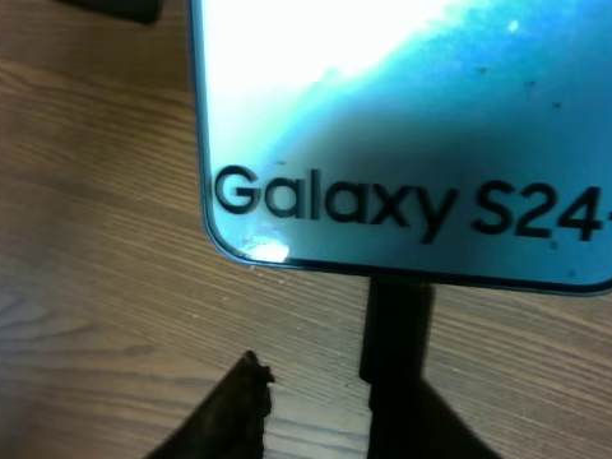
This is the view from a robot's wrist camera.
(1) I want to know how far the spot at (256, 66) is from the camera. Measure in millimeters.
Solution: Approximately 66 millimeters.
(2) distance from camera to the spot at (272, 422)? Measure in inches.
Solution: Close to 10.2 inches.
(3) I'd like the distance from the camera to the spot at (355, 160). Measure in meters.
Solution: Roughly 0.067 meters.
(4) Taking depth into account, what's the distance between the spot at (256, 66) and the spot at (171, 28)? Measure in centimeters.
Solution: About 23.9 centimeters apart.
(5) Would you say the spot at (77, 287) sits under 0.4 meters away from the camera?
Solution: Yes
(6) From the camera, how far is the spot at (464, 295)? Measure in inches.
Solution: Around 8.7 inches.
